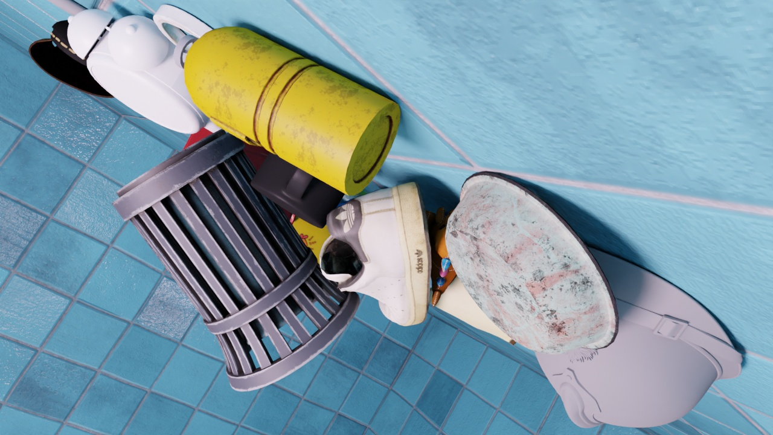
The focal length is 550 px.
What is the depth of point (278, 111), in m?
0.35
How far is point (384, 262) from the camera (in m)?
0.51
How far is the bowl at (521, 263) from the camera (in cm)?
41.1
